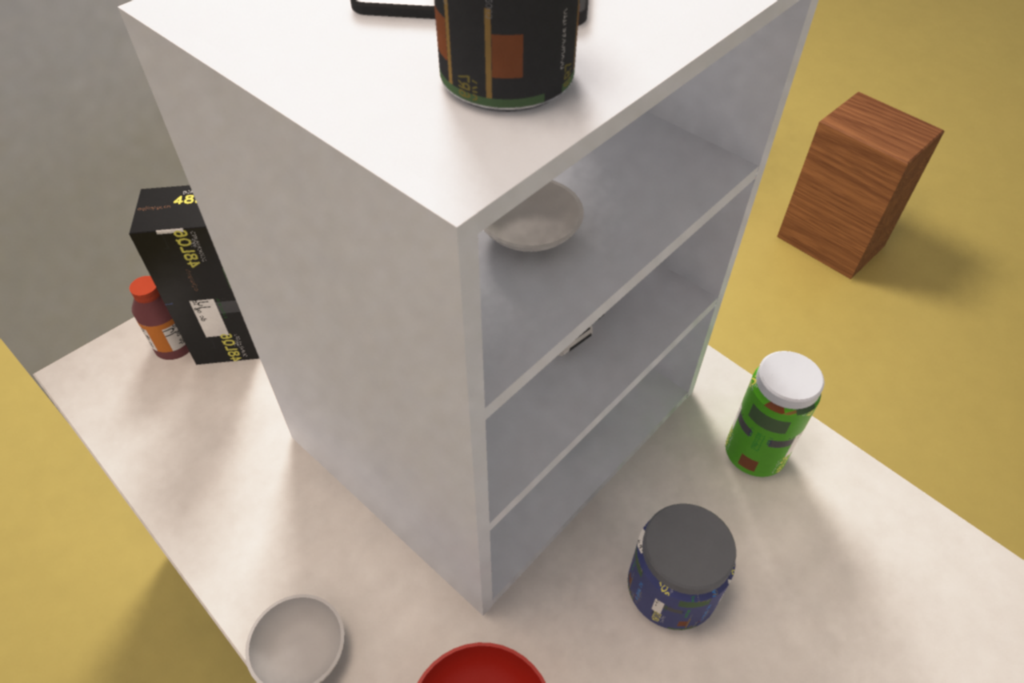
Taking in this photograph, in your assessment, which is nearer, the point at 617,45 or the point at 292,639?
the point at 617,45

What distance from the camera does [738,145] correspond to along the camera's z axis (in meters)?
0.633

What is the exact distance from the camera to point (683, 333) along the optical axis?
73.0 centimetres

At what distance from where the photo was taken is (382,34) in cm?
45.3

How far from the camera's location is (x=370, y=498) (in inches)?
30.09

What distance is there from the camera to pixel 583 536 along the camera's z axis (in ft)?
2.558

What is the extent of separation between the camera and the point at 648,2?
479 mm

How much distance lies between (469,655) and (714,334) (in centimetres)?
162.0

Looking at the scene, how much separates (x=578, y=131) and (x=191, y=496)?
2.019 ft

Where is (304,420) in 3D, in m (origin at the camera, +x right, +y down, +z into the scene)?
(-0.206, 0.078, 0.764)

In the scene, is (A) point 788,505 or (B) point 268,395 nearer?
(A) point 788,505

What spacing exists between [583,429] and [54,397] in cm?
62.9

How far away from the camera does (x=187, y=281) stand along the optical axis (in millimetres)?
810

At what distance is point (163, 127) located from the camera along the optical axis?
112.9cm

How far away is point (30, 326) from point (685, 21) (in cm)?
109.3

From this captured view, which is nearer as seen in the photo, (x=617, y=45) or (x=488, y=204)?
(x=488, y=204)

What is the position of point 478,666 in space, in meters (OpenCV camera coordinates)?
(-0.029, 0.288, 0.683)
